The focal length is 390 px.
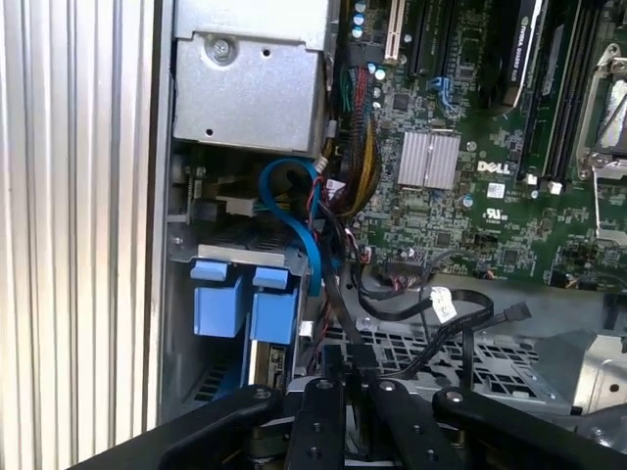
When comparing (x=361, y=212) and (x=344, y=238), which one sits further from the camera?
(x=361, y=212)

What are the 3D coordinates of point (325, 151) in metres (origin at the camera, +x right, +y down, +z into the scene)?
(0.009, -0.070, 0.305)

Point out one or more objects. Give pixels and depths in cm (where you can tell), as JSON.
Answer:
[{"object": "blue ribbon cable", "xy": [299, 225]}, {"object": "cage", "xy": [240, 295], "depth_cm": 20.5}]

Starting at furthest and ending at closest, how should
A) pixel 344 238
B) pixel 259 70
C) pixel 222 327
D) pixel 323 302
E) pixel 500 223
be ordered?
pixel 500 223, pixel 323 302, pixel 344 238, pixel 222 327, pixel 259 70

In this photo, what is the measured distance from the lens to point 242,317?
21.2 cm

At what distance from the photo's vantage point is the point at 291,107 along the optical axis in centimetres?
17.1

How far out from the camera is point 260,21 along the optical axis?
0.16 metres

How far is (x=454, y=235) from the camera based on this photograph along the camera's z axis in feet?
1.05

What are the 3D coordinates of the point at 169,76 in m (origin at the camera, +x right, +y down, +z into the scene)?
(-0.064, -0.072, 0.169)

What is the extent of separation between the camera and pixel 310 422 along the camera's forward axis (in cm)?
9.3

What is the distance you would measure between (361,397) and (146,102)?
0.485 feet

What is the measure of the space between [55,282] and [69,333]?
27 mm

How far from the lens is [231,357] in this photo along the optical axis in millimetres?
312

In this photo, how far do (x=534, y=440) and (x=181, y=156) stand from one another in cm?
18.4

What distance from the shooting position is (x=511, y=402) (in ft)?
0.84

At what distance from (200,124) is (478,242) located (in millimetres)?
244

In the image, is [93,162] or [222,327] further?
[222,327]

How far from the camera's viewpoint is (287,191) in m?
0.27
